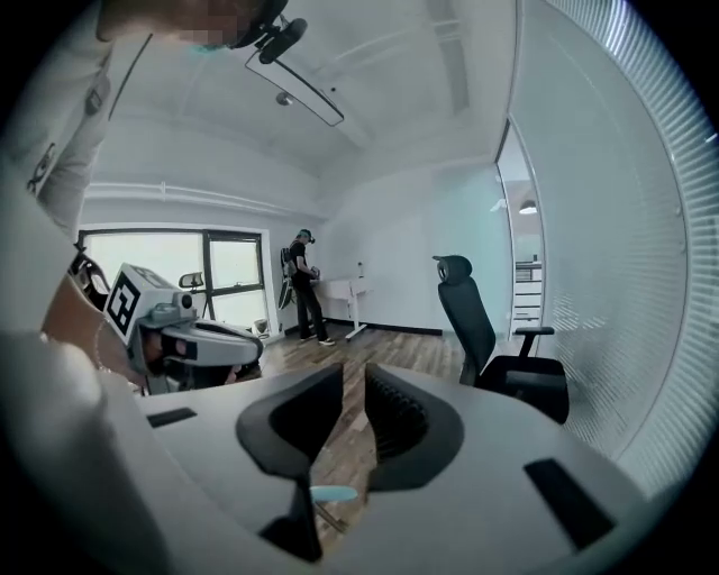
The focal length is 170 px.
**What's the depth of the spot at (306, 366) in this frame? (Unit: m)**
1.823 meters

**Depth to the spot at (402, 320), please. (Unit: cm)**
256.2 centimeters

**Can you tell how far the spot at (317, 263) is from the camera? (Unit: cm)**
333.3 centimeters

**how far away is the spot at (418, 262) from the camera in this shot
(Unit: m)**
2.323 meters

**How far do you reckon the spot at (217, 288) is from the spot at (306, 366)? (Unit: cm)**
176.1 centimeters

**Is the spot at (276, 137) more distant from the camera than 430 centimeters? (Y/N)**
N

